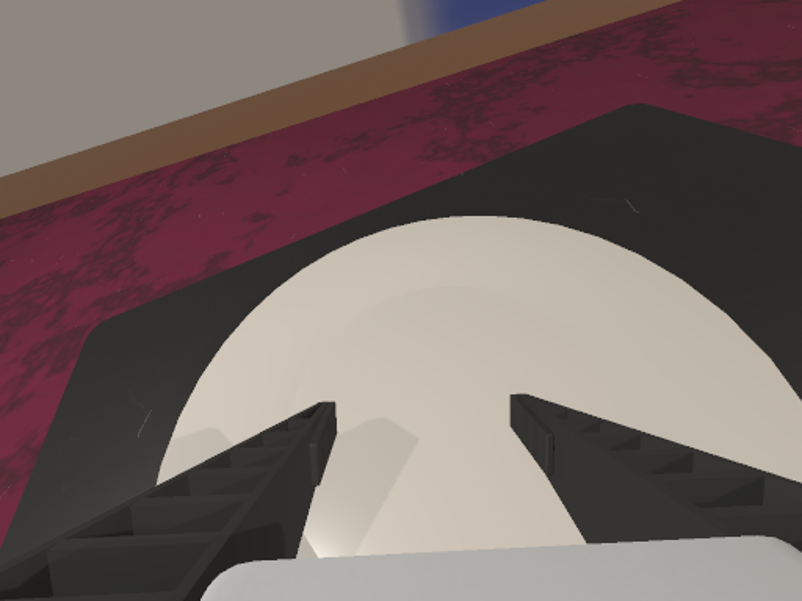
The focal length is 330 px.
Input: gap between jaw tips and the plate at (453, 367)? Report lengths in cm.
Output: about 5.3 centimeters
Input: gap between jaw tips and the surface at (99, 460)? Report lengths in cm.
Output: about 19.5 centimeters
Input: gap between jaw tips and the surface at (628, 122)? Report lengths in cm.
Output: about 33.1 centimeters
Input: gap between jaw tips and the surface at (80, 373)? Report lengths in cm.
Output: about 26.5 centimeters
